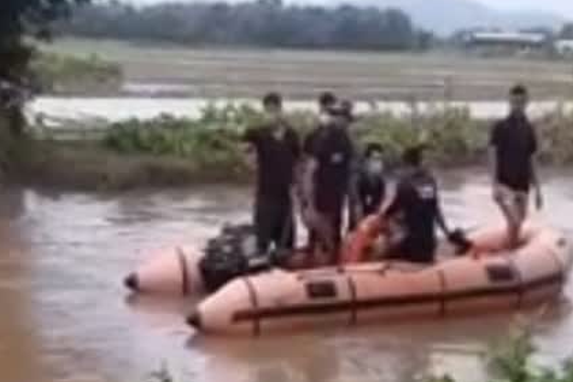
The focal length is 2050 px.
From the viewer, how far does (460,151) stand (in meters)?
30.1

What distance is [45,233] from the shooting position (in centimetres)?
2156

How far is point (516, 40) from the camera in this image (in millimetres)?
18026

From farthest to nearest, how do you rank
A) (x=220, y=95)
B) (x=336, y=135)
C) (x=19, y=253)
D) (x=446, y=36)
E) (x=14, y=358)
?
(x=446, y=36)
(x=220, y=95)
(x=19, y=253)
(x=336, y=135)
(x=14, y=358)

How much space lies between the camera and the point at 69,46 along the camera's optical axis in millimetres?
49923

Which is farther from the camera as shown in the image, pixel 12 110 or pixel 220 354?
pixel 12 110

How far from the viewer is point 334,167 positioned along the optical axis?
1676cm

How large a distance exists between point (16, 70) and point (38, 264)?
31.2ft

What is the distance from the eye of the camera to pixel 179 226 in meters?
22.4

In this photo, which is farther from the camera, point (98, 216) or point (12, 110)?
point (12, 110)

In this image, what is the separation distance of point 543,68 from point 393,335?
41.3 meters

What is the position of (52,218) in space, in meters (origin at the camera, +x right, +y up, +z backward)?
(-2.63, -0.31, -23.03)

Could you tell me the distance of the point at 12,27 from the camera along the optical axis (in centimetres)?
2711

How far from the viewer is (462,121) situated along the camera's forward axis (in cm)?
3044

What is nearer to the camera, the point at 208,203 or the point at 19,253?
the point at 19,253

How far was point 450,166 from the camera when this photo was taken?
29.5 metres

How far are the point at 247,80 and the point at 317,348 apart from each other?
2964cm

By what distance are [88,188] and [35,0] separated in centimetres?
270

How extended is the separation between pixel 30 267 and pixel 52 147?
8838 millimetres

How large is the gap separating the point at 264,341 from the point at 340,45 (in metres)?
46.4

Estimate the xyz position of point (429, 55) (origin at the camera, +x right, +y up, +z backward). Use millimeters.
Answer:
(4315, 4090, -61847)

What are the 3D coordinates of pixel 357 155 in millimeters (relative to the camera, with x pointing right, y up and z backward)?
(611, 303, -17586)

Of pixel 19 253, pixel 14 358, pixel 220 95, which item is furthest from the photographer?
pixel 220 95
